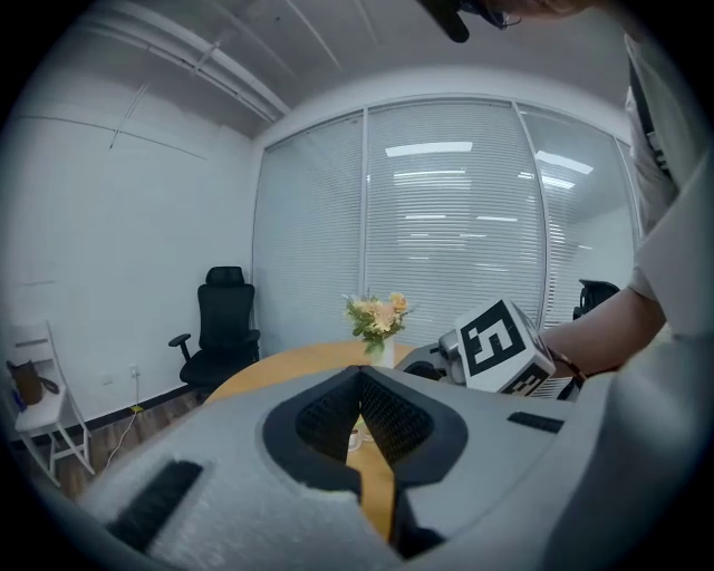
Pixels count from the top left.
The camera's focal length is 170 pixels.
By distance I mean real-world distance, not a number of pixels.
**Compute the norm of the vector from the spot at pixel column 269, row 225 to the spot at pixel column 435, row 230.**
131.3cm

**Locate any blinds and estimate the distance from the camera (centimeters).**
column 435, row 247, 89.2cm

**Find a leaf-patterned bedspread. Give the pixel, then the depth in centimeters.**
The camera can't see the leaf-patterned bedspread from here.

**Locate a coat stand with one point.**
This photo doesn't show any coat stand.

**Please tell me the depth of the spot at pixel column 394, row 254 as seen from the camera.**
98.0cm

